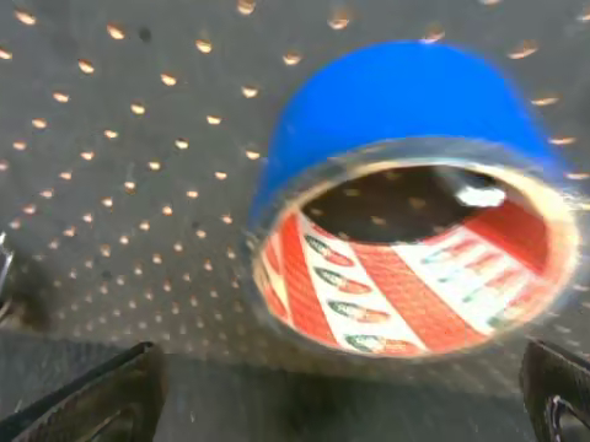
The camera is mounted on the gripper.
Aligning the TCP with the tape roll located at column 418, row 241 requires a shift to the right.
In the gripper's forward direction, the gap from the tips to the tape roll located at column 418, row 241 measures 68 mm.
